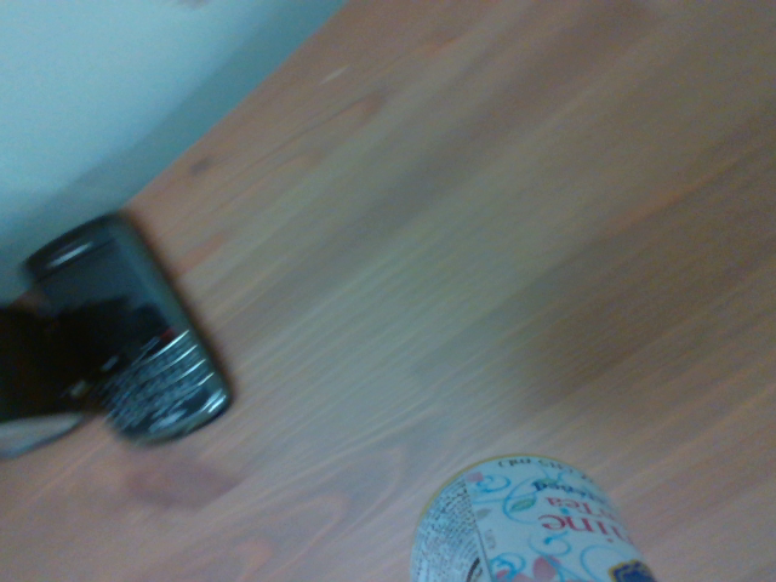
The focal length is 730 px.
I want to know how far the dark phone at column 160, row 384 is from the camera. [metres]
Somewhere near 0.365 m.
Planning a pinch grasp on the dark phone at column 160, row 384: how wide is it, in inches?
2.3 in or so.
